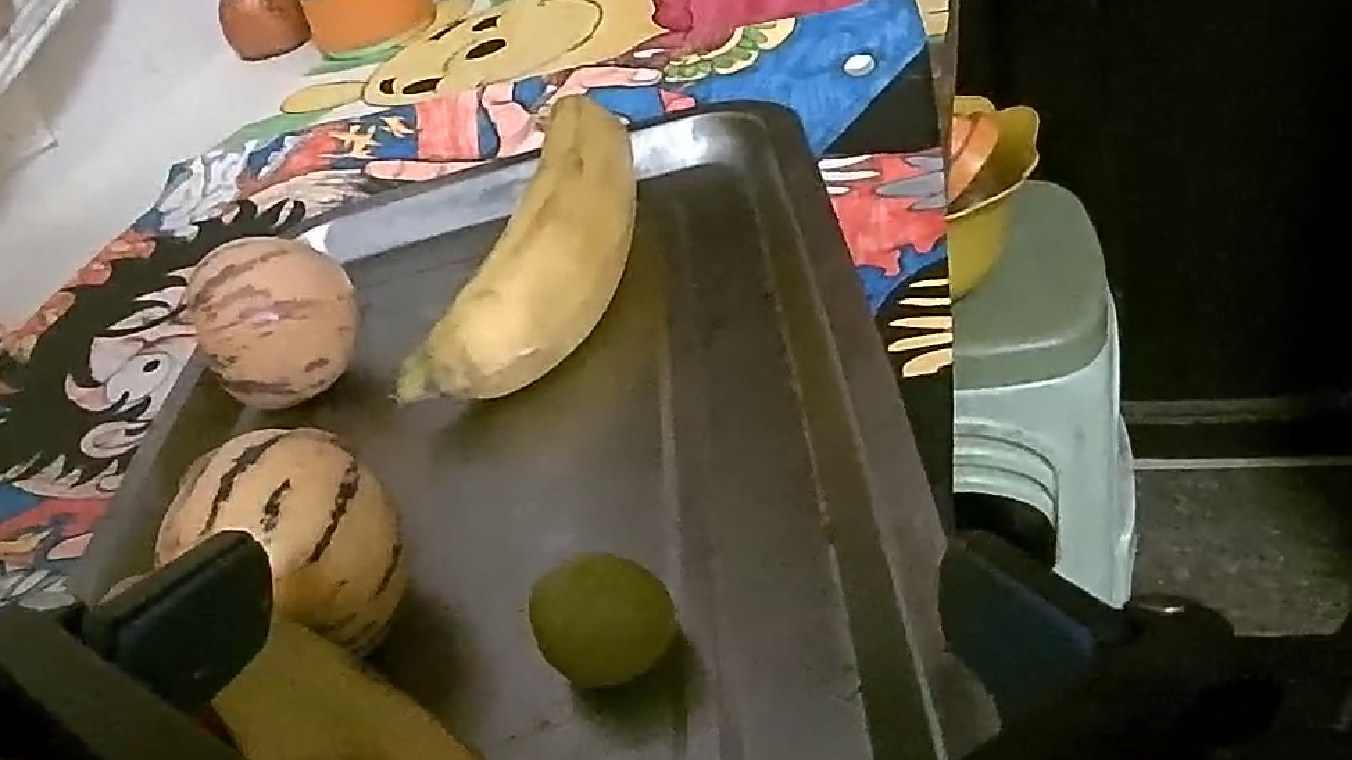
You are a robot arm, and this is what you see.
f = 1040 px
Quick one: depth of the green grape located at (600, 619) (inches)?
7.0 in

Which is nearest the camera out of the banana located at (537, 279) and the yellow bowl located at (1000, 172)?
the banana

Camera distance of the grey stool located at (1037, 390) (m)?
0.654 m

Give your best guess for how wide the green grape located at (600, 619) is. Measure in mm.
26 mm

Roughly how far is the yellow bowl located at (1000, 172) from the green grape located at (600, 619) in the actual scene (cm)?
56.7 cm

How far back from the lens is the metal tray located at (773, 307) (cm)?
27.3 cm

